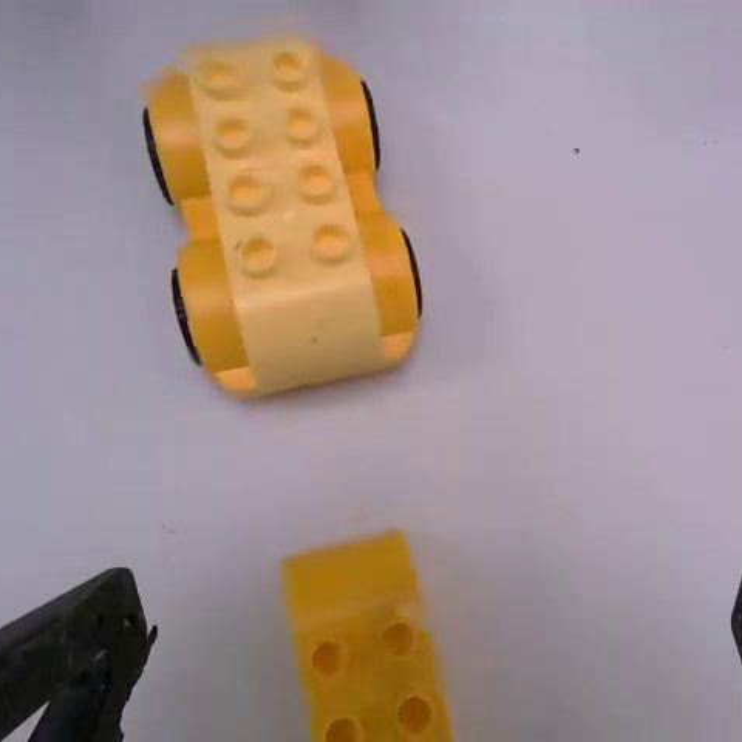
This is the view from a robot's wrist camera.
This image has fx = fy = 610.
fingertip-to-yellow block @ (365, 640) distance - 5.1 cm
